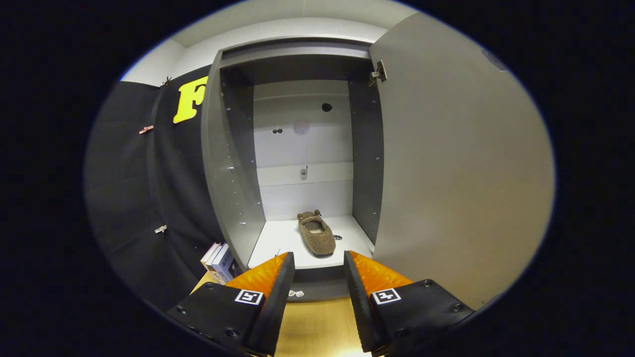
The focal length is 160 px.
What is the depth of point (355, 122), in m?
0.479
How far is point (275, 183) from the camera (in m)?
0.559
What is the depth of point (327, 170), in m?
0.565
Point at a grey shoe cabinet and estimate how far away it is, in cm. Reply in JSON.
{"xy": [233, 163], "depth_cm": 34.7}
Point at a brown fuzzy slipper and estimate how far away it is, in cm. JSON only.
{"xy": [316, 234], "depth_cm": 38.2}
